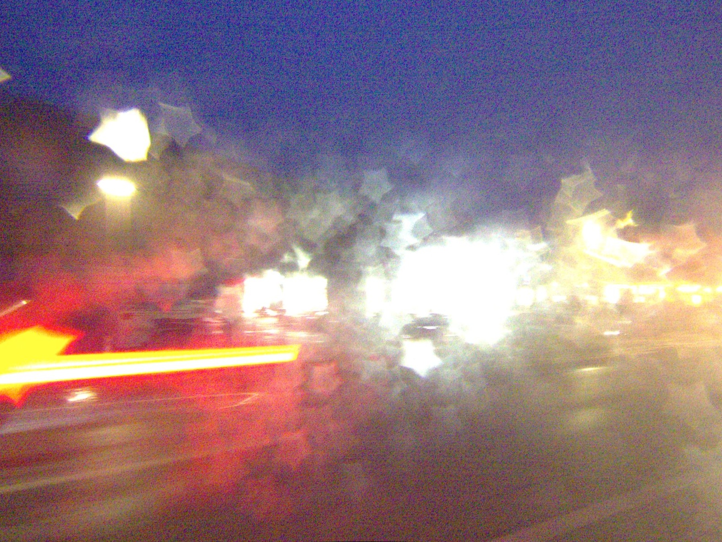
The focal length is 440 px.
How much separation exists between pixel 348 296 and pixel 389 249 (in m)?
25.1

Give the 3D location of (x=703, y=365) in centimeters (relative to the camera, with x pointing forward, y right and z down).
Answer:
(756, 592, 156)

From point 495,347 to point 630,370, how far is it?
2.08 meters

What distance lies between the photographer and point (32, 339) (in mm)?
2374

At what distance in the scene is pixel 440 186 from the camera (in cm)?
866

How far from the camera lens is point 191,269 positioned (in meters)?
2.83

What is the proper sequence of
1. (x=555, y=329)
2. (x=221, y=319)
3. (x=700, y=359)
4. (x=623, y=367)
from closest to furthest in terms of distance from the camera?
(x=221, y=319) < (x=623, y=367) < (x=700, y=359) < (x=555, y=329)

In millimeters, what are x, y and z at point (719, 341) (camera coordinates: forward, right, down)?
(10149, 8317, 1566)

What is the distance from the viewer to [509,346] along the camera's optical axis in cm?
793

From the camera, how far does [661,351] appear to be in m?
8.89

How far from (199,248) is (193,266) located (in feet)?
0.40

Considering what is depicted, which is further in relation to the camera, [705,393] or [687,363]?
[687,363]

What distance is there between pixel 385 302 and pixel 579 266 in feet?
81.4

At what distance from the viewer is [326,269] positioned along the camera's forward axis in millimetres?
55388

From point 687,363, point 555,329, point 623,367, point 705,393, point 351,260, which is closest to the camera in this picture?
point 705,393

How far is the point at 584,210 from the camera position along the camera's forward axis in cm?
4345

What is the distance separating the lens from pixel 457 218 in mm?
8133

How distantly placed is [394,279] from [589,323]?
20899 mm

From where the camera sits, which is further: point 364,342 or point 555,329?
point 555,329

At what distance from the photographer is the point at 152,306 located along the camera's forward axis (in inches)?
103

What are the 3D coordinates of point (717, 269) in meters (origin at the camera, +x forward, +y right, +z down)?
(59.75, 48.60, -0.15)

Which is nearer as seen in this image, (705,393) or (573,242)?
(705,393)

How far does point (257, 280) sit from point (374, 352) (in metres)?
4.82
